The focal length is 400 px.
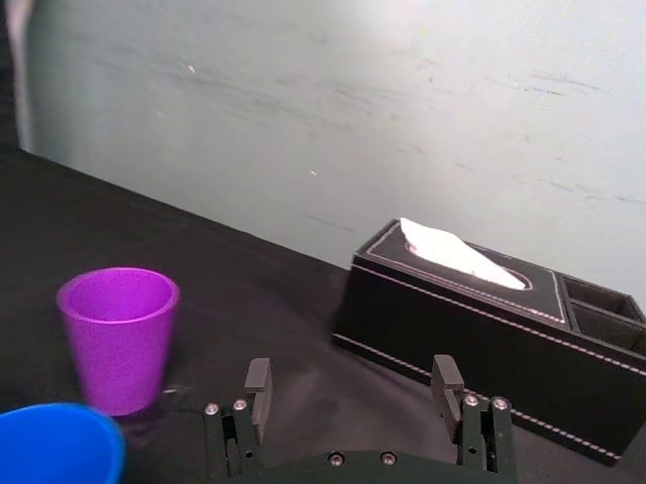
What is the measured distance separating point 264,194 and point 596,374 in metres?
0.679

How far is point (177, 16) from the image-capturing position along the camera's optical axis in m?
0.810

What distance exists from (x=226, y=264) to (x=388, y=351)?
22.3 centimetres

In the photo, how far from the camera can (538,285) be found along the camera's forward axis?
345 millimetres

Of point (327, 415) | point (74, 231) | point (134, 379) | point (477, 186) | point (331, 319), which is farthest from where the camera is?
point (477, 186)

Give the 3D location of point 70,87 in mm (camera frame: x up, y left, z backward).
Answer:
(407, 647, -991)

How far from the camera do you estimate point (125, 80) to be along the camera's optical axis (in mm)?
912

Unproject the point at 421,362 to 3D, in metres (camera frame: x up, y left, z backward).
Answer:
(-0.097, -0.080, -0.337)

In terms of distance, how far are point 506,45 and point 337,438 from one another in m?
0.593

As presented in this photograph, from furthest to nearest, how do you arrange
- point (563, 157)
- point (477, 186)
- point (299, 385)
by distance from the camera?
point (477, 186)
point (563, 157)
point (299, 385)

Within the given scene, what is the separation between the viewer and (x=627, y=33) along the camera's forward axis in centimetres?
52.4

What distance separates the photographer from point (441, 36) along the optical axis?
0.620 metres

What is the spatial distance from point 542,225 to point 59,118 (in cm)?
117.2

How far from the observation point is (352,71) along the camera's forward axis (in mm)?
695

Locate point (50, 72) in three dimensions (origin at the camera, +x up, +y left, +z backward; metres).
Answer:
(0.450, 0.703, -1.002)

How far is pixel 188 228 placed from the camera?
1.777ft

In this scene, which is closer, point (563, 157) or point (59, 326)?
point (59, 326)

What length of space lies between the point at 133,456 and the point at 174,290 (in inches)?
3.96

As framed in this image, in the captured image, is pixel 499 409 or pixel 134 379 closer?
pixel 499 409

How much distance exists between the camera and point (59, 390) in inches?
10.50

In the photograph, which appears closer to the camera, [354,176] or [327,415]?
[327,415]

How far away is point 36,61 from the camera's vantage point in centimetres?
101.0

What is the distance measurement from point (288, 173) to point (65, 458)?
682mm
